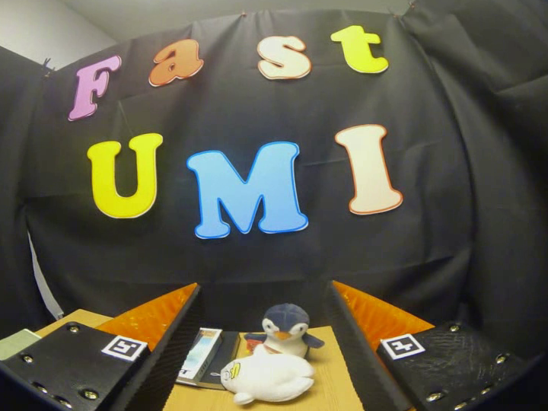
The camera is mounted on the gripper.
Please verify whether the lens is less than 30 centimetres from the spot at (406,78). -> no
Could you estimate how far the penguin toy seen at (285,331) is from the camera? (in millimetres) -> 428 millimetres
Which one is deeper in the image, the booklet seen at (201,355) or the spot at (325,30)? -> the spot at (325,30)
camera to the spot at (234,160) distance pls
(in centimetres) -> 74.7 centimetres
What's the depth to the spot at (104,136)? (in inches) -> 30.7 inches
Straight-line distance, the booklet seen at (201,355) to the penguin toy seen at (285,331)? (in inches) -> 8.7 inches
